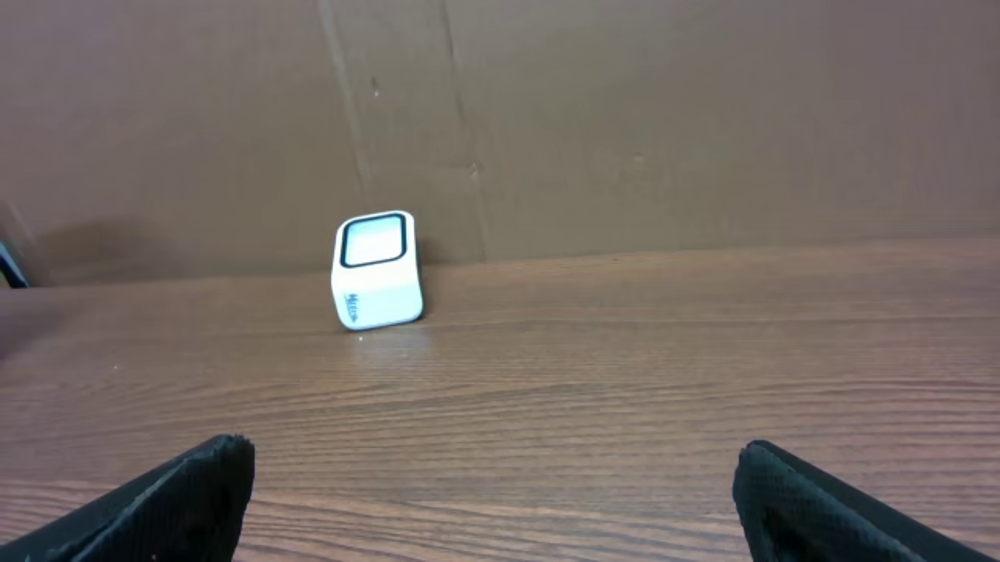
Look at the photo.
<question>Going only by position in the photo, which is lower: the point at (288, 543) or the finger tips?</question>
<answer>In the photo, the point at (288, 543) appears lower than the finger tips.</answer>
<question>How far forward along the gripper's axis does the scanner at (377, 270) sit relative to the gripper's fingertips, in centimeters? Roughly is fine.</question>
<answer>Roughly 39 cm ahead of the tips.</answer>
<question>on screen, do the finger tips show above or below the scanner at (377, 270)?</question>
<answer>The finger tips appear below the scanner at (377, 270) in the photo.</answer>
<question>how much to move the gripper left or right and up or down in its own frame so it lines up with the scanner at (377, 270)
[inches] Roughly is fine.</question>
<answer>You'd move 5 in left and 5 in down.</answer>
